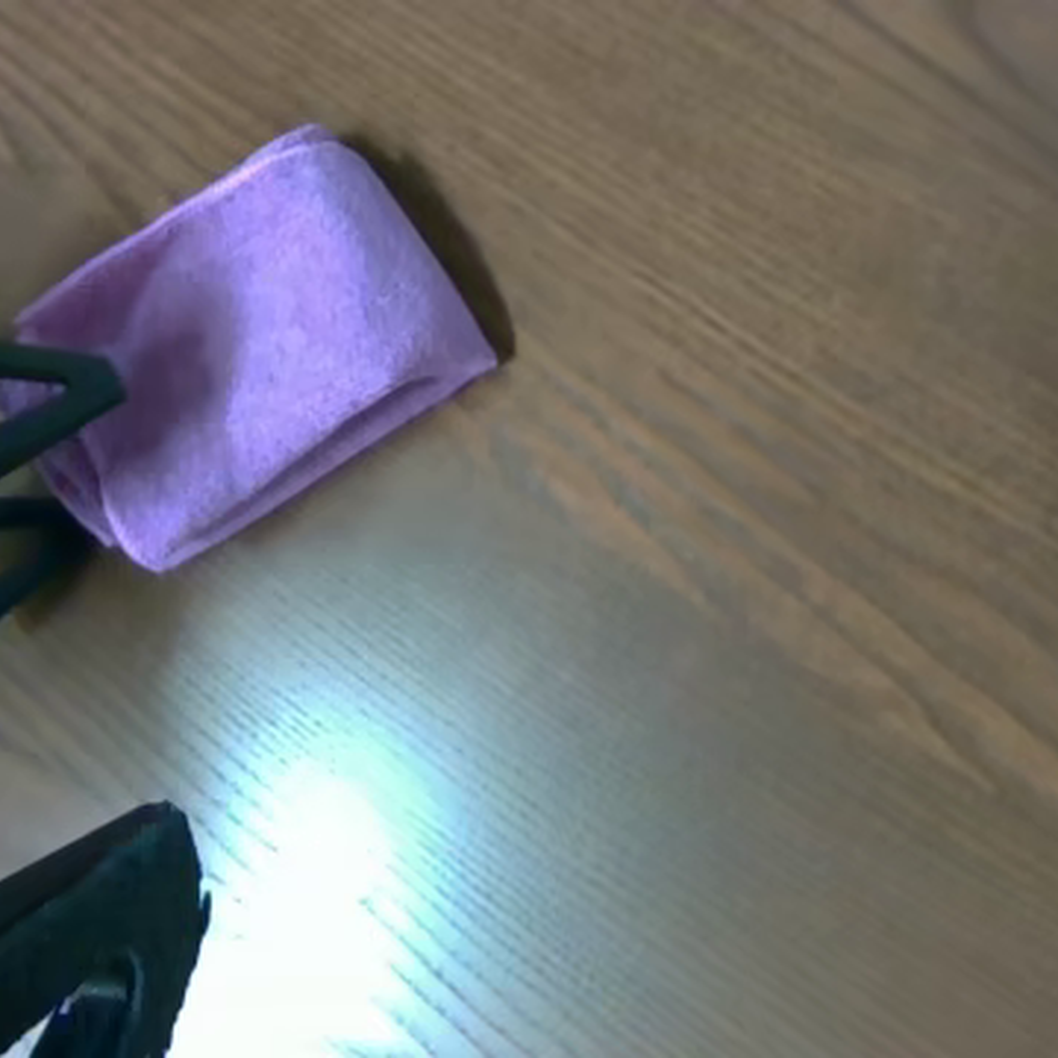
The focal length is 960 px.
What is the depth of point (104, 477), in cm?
32.4
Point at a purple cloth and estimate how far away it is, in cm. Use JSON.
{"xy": [274, 312], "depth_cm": 31.7}
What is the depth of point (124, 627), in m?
0.356
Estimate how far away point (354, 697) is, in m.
0.341
